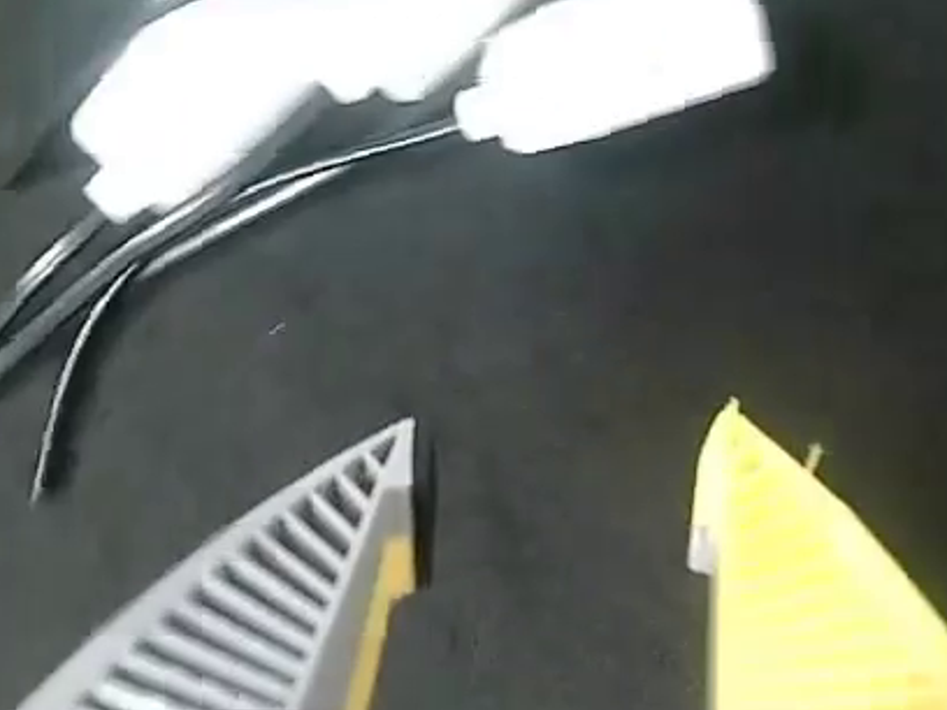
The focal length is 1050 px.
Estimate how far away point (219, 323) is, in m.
0.225
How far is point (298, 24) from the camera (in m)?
0.213
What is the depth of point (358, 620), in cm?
10.1
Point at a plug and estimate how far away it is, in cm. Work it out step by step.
Location: (616, 59)
Opposite edges: (456, 107), (759, 3)
Apparent size = sqrt((759 - 456)**2 + (107 - 3)**2) = 320 px
True size ~ 6.3 cm
Depth = focal length * true size / apparent size = 1050 * 6.3 / 320 = 20.7 cm
